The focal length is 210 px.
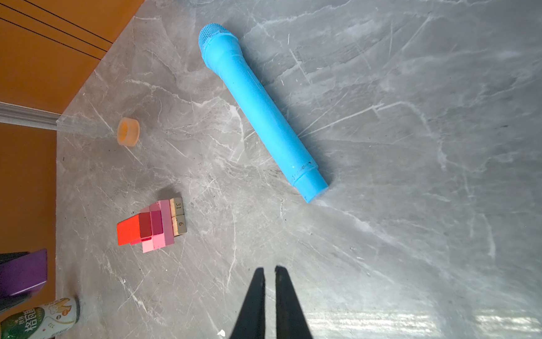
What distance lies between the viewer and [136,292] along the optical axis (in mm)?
377

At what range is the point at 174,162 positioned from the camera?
1.111 ft

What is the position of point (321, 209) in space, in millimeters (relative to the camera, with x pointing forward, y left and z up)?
(208, -49, -36)

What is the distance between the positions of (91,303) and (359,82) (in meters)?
0.650

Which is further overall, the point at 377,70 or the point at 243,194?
the point at 243,194

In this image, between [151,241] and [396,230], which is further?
[151,241]

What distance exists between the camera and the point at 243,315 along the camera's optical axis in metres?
0.069

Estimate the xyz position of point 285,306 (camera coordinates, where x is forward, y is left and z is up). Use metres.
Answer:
(0.072, -0.005, -0.042)

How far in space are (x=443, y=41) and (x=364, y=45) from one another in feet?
0.195

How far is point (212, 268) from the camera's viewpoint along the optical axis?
28.3 cm

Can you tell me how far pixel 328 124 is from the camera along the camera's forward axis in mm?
208

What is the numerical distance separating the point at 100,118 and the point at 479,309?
69.1 centimetres

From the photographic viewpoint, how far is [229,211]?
10.68 inches

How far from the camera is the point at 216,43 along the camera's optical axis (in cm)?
23.5

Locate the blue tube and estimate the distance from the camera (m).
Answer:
[258,113], 0.212 m

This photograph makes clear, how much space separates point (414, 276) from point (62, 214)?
839 mm

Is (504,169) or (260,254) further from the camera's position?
(260,254)

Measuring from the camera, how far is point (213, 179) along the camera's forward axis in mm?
289
